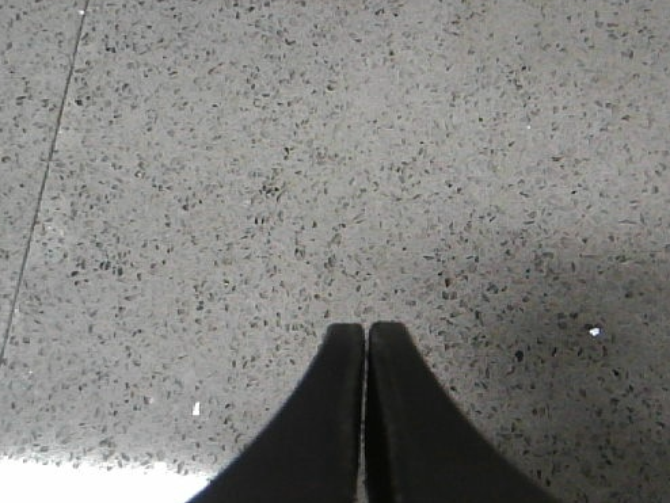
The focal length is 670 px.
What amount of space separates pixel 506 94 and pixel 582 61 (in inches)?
1.25

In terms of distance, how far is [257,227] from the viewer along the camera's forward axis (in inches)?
9.50

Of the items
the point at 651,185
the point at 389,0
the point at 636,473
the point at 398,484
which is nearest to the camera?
the point at 398,484

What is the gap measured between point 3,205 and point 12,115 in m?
0.036

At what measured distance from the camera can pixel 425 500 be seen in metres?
0.068

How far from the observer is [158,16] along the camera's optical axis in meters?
0.266

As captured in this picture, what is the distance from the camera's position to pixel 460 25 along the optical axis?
25.4 centimetres

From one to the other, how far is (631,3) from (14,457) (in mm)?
271

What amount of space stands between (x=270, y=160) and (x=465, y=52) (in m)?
0.085

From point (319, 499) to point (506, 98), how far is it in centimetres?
20.5

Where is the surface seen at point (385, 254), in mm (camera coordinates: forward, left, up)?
(235, -18, -1)

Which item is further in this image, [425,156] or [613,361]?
[425,156]

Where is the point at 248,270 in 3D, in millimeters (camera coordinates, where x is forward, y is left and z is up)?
(238, 30, -6)

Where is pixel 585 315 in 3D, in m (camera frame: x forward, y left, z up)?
(0.224, -0.083, -0.021)

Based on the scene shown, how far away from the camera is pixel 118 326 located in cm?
23.7

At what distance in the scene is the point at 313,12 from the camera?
10.26 inches

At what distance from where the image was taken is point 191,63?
0.852 feet

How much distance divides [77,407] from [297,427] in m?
0.170

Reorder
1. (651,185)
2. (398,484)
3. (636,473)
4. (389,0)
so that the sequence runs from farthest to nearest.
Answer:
1. (389,0)
2. (651,185)
3. (636,473)
4. (398,484)

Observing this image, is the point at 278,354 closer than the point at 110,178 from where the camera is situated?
Yes

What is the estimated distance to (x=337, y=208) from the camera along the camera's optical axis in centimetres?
24.0

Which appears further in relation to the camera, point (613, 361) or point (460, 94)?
point (460, 94)

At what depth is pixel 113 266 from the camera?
242 millimetres
